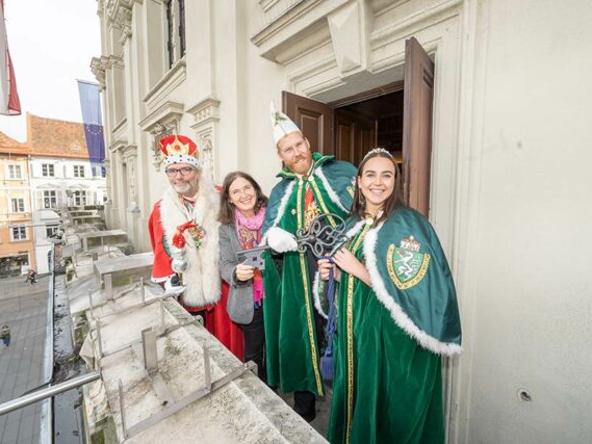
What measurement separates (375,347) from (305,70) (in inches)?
122

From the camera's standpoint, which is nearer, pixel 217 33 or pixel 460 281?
pixel 460 281

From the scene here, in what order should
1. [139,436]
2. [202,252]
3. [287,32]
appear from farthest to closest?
1. [287,32]
2. [202,252]
3. [139,436]

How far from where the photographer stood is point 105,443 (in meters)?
1.12

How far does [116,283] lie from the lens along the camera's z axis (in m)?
3.04

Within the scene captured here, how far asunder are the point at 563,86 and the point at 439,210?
3.43 ft

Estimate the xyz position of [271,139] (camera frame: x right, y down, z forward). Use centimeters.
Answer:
(-36, -120, 387)

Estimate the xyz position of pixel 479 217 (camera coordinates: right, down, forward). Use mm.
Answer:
(1388, -33, 2024)

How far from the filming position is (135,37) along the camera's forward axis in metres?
8.42

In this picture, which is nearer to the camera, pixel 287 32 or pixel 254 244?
pixel 254 244

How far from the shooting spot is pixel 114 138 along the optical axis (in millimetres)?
13151

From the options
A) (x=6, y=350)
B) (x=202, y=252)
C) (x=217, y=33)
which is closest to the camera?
(x=202, y=252)

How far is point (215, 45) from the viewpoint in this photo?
459cm

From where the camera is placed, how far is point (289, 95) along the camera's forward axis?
9.33 ft

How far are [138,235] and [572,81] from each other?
10445 mm

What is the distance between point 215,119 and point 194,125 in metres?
0.69

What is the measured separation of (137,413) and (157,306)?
1.13 meters

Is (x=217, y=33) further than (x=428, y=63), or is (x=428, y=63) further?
(x=217, y=33)

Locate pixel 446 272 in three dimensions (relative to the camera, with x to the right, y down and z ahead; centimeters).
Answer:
(82, 28, 145)

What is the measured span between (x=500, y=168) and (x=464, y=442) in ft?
7.22

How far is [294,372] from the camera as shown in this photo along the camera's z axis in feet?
7.12

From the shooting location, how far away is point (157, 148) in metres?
7.53

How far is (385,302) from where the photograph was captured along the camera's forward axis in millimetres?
1448
